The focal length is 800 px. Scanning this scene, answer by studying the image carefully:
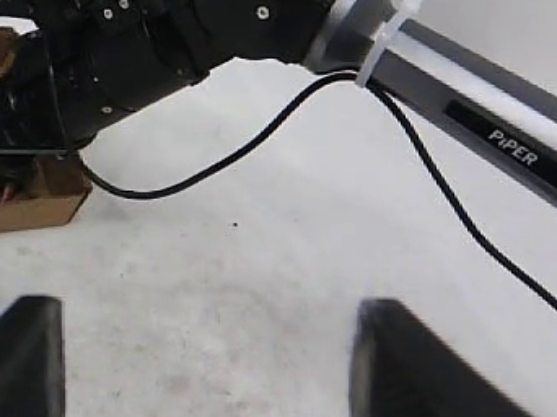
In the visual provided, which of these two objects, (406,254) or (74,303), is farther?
(406,254)

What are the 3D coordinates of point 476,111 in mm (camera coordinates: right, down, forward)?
(85, -42, 357)

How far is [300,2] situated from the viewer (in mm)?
366

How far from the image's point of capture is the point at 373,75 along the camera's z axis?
37.8 centimetres

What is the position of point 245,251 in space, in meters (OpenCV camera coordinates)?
(-0.026, 0.033, 0.620)

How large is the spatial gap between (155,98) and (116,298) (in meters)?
0.160

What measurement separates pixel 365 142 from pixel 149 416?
39.5 centimetres

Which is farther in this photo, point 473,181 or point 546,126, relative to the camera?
point 473,181

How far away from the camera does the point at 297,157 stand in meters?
0.727

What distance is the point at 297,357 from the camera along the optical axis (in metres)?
0.582

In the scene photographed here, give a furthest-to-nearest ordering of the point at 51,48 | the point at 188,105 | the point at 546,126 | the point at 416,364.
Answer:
the point at 188,105 > the point at 51,48 > the point at 546,126 > the point at 416,364

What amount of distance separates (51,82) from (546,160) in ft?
0.830

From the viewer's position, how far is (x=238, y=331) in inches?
22.37

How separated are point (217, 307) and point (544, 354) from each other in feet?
1.031

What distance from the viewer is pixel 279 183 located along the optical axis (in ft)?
2.270

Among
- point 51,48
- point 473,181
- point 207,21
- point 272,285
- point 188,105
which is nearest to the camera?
point 207,21

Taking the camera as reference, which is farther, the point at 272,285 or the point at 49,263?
the point at 272,285

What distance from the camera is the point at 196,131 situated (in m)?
0.677

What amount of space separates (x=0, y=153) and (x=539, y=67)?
684mm

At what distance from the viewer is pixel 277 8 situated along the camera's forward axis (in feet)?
1.220

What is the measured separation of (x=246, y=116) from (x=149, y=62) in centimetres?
31.8

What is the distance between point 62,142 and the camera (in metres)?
0.454

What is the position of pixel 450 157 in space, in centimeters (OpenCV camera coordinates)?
(17.8, -5.5, 86.1)
